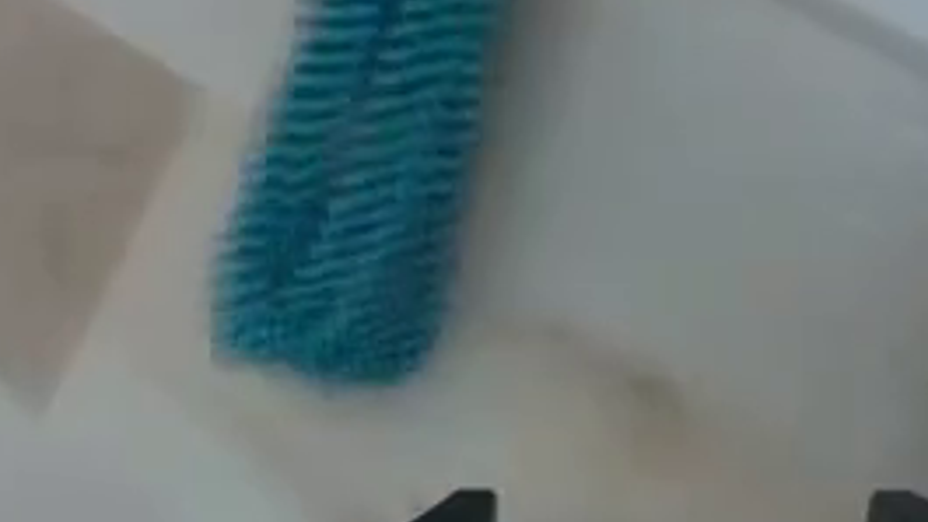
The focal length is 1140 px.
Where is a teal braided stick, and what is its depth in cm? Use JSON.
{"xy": [337, 261], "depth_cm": 12.3}
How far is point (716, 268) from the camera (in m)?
0.124
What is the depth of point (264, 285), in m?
0.128
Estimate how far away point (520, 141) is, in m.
0.130
